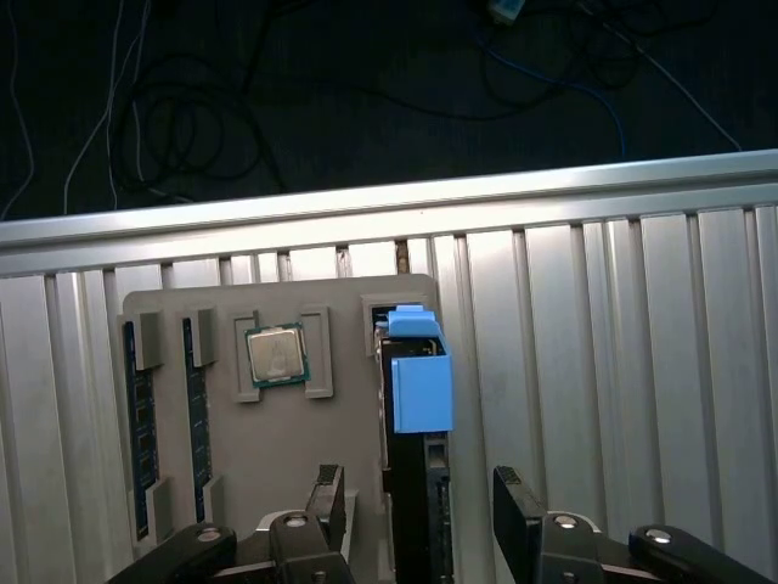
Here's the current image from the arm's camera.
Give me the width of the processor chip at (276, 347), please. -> 1.4 inches
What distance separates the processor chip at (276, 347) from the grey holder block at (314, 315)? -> 1.2 inches
